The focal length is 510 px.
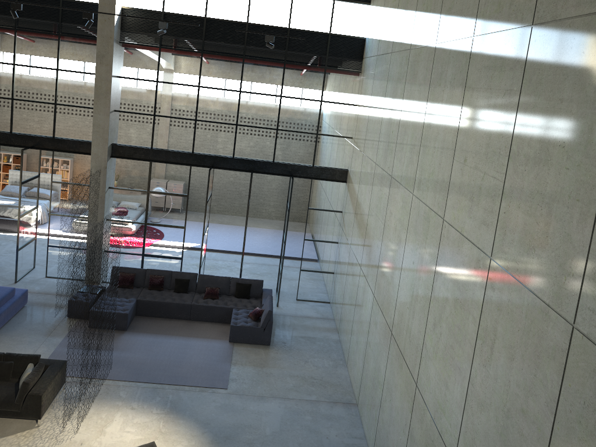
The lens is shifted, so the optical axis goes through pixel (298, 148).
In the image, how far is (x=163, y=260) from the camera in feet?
45.8

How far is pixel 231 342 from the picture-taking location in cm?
1164

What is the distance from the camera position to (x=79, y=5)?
12922 mm

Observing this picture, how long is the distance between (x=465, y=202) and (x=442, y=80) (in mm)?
2019

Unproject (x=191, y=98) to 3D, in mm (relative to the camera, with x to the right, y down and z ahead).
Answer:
(-2785, -1317, 13392)

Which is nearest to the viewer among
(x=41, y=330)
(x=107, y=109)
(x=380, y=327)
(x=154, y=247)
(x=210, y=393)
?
(x=380, y=327)

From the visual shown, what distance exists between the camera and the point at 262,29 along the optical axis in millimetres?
13247

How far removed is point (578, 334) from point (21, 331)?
36.8 ft

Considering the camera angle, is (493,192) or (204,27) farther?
(204,27)

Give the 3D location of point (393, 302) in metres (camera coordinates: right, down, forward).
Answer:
(1.54, 2.48, 8.24)

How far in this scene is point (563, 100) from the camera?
13.6ft

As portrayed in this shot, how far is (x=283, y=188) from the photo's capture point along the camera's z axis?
21.9 metres

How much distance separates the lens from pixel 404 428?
7.07 metres

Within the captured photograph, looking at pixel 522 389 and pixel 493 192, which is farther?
pixel 493 192

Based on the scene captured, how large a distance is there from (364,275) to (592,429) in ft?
23.5

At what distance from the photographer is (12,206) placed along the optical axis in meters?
17.2

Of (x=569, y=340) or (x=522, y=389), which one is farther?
(x=522, y=389)

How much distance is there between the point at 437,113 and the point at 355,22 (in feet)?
22.4

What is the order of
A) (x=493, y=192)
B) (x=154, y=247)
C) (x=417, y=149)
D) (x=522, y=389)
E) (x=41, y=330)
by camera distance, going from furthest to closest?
(x=154, y=247), (x=41, y=330), (x=417, y=149), (x=493, y=192), (x=522, y=389)

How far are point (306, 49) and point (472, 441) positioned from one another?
10.1 m

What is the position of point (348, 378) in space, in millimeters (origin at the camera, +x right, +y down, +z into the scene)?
(1063, 4852, 10786)

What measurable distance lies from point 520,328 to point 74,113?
39.5 ft

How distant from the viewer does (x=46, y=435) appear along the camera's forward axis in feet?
26.8
